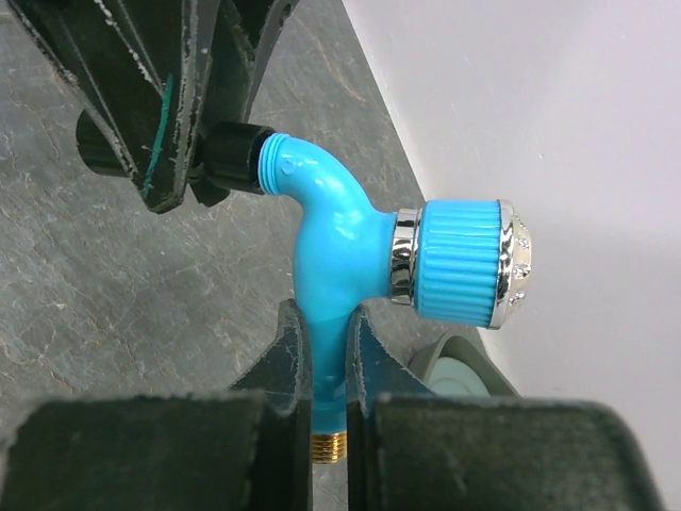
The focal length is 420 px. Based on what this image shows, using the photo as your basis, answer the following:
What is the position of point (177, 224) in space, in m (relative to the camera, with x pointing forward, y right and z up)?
(0.415, -0.162, 0.033)

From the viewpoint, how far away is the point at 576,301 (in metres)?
0.65

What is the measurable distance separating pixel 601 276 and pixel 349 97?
478 mm

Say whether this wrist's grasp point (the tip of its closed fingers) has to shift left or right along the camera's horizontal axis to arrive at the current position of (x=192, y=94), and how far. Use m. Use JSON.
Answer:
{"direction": "left", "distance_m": 0.043}

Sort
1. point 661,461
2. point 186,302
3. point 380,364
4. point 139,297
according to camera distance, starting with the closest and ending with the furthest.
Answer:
point 380,364
point 139,297
point 186,302
point 661,461

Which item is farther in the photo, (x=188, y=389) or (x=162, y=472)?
(x=188, y=389)

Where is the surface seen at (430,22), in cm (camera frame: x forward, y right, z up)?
(68.7, 15.3, 38.9)

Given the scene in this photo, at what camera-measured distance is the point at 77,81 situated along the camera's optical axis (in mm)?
128

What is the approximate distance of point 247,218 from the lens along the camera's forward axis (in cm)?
47.4

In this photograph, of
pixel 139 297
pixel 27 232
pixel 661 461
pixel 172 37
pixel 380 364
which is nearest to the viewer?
pixel 380 364

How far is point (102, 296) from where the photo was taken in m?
0.35

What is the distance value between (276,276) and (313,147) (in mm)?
354

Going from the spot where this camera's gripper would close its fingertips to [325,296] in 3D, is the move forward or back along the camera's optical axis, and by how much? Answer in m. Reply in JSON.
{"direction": "back", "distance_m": 0.022}

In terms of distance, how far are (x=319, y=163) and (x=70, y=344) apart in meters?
0.30

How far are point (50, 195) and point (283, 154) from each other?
0.31 meters

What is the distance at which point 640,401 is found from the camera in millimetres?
620

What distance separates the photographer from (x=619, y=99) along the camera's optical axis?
0.55 meters

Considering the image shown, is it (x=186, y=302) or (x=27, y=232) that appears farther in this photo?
(x=186, y=302)

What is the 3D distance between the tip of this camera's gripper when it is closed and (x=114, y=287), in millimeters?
285

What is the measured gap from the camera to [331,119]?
631 mm

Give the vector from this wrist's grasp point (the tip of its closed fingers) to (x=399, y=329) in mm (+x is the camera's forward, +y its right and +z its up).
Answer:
(443, 88, -83)

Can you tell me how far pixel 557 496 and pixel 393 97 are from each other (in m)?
0.80

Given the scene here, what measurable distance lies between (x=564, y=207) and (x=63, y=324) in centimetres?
64.6

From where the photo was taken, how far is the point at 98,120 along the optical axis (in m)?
0.13

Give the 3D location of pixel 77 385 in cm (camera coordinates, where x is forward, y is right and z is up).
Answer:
(32.0, -20.3, -10.0)

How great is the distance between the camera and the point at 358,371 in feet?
0.29

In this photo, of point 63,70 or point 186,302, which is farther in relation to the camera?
point 186,302
